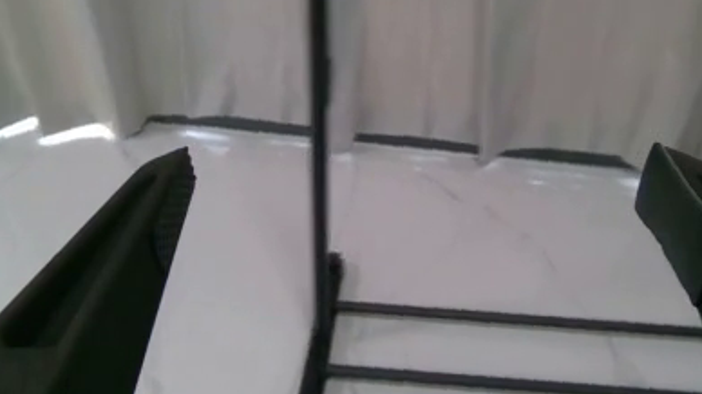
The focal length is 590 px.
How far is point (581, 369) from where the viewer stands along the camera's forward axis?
3.203ft

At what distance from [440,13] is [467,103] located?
0.239m

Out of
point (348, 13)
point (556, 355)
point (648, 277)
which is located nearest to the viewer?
point (556, 355)

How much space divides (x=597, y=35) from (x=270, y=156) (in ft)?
2.793

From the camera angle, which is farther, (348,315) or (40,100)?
(40,100)

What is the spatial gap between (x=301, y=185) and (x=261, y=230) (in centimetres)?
19.1

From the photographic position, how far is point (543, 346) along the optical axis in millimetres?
1015

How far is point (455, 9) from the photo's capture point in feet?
4.509

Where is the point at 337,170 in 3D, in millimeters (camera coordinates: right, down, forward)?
(-31, -65, 1473)

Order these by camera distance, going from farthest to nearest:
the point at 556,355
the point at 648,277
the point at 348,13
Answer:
the point at 348,13 → the point at 648,277 → the point at 556,355

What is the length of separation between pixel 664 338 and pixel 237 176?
0.976 m

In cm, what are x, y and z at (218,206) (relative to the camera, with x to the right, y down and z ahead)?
(-29.6, 2.2, 133.1)

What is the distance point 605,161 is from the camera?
1485mm

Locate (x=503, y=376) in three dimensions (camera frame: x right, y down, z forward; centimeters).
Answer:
(25.3, 29.7, 96.5)

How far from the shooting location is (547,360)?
993 mm

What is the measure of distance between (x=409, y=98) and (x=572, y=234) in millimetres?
528

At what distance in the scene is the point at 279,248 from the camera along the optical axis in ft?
4.006

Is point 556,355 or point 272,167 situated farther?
point 272,167

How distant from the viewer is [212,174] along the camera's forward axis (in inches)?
56.64

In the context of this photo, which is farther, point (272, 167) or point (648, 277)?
point (272, 167)

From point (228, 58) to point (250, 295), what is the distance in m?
0.689

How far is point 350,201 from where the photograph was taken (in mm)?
1365

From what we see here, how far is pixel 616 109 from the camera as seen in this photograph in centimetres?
143.8
